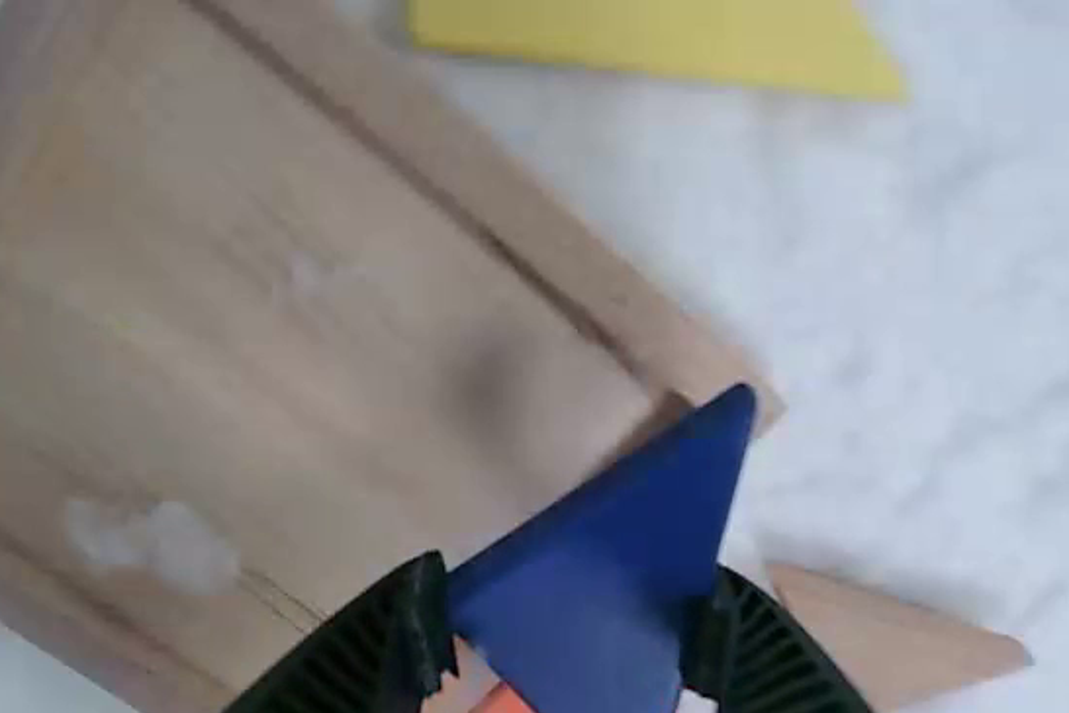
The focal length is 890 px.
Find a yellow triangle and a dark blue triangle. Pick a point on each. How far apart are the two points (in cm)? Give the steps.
Yellow triangle: pixel (786, 44), depth ~ 13.7 cm
Dark blue triangle: pixel (572, 606), depth ~ 12.3 cm
Gap across the image ~ 9.1 cm
Depth gap = 13.7 - 12.3 = 1.4 cm
Distance = sqrt(gap across the image**2 + depth gap**2) = sqrt(9.1**2 + 1.4**2) = 9.2 cm
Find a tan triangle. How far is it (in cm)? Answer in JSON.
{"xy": [907, 655], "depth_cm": 17.4}
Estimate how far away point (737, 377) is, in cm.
15.5
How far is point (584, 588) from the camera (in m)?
0.121
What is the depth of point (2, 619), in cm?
17.8
